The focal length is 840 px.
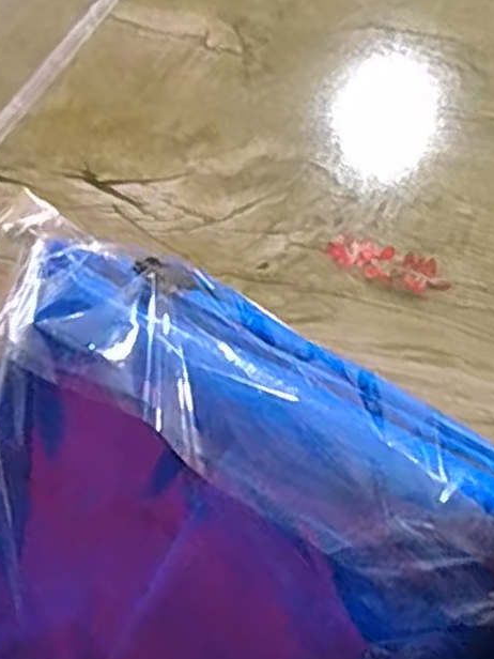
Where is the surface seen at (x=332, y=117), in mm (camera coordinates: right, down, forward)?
(56, -139, 536)

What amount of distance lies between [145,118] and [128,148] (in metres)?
0.024

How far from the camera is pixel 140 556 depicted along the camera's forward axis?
317 millimetres

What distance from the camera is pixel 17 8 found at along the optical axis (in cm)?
56.8

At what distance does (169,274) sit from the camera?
29.5cm

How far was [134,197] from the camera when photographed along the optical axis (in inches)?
20.55

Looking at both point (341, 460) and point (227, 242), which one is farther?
point (227, 242)

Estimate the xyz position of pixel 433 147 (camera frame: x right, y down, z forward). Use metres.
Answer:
(0.122, -0.120, 0.535)

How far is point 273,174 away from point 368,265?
8.5 centimetres

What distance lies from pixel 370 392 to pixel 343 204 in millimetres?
246

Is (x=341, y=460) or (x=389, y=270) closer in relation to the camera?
(x=341, y=460)

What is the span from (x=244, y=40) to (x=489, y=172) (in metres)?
0.188

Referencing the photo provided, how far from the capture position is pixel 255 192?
522 mm

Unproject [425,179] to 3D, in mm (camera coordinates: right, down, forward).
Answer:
(114, -97, 527)

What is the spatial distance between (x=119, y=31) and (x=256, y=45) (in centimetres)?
9.4

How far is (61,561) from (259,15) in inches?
15.45

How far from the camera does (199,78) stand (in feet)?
1.809

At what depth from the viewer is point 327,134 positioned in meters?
0.532

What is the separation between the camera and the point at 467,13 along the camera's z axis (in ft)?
1.872

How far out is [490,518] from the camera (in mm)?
283
